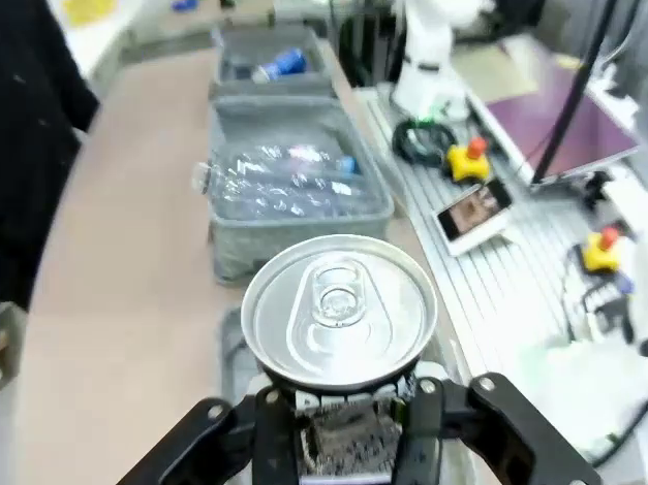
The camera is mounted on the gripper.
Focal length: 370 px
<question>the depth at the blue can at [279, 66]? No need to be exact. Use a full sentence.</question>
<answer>The camera is separated from the blue can at [279, 66] by 76 cm.</answer>
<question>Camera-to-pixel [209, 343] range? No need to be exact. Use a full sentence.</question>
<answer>Pixel [209, 343] sits 43 cm from the camera.</answer>
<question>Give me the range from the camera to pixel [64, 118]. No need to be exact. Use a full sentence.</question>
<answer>The distance from the camera to pixel [64, 118] is 63 cm.</answer>
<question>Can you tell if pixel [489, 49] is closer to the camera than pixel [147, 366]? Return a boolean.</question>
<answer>false</answer>
